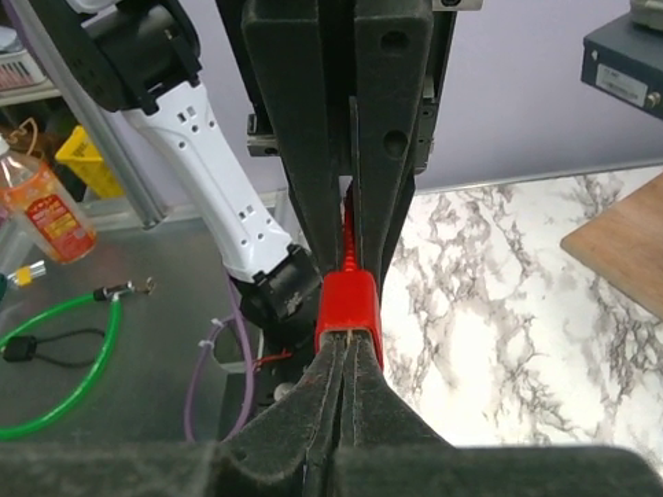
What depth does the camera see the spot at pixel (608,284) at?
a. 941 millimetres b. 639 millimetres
b. 639 millimetres
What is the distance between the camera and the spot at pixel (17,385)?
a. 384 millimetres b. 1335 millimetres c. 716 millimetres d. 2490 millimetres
c. 716 millimetres
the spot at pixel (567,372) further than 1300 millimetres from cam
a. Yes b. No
b. No
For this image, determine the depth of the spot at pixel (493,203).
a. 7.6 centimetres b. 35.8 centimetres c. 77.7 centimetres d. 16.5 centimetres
c. 77.7 centimetres
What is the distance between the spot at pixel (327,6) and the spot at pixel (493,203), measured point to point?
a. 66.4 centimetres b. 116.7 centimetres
a. 66.4 centimetres
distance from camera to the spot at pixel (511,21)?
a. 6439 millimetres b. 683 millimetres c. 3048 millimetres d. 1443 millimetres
b. 683 millimetres
